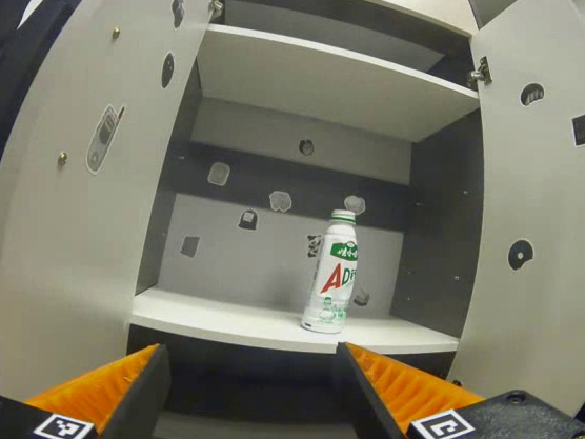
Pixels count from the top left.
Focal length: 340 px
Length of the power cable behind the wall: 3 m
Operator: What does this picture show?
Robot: A white bottle with green and red markings stands on a shelf in an open cabinet, with a gripper's two orange-padded fingers in the foreground.
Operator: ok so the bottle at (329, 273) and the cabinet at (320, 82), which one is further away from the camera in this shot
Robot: The cabinet.
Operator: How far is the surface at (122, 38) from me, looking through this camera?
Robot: 18.5 cm.
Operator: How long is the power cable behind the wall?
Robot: 3 m
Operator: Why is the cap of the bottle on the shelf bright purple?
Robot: The cap isn't purple; it is white and green.
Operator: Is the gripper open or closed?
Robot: It is open.
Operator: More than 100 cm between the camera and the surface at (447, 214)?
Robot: No.
